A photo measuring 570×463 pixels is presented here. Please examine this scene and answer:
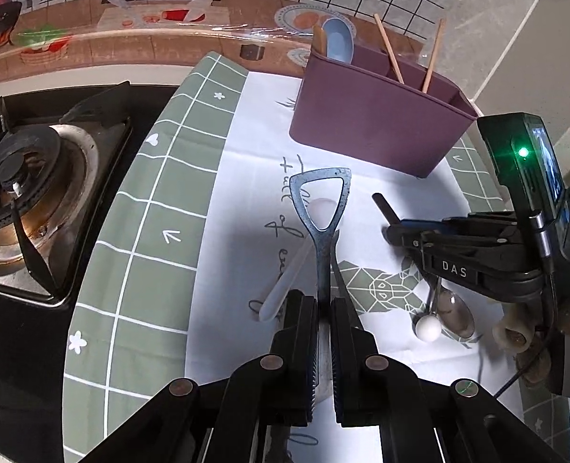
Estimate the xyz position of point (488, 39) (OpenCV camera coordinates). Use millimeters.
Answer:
(317, -316, 309)

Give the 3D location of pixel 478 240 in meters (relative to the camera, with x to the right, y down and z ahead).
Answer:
(0.125, 0.007, 0.160)

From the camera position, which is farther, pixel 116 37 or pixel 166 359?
pixel 116 37

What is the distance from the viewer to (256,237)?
23.3 centimetres

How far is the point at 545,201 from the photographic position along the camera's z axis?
104 mm

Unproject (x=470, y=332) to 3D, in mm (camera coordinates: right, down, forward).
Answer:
(167, 95, 218)

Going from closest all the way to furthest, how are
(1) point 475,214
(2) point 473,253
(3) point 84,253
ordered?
(2) point 473,253 → (3) point 84,253 → (1) point 475,214

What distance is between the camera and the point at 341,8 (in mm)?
310

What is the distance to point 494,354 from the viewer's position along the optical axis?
0.21m

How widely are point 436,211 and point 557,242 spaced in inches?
7.96

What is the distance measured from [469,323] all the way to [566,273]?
14.2cm

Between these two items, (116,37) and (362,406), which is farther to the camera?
(116,37)

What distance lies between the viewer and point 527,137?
0.10 m

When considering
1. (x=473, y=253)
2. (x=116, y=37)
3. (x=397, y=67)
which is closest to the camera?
(x=473, y=253)

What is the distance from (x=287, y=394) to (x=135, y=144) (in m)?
0.27

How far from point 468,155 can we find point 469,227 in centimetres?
24.4

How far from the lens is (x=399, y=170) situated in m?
0.32

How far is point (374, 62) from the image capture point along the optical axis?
28.0 cm

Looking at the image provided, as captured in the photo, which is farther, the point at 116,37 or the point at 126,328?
the point at 116,37

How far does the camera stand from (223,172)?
0.26m

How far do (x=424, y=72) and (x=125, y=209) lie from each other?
34.2 centimetres

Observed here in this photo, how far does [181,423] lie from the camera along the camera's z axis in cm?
5.7
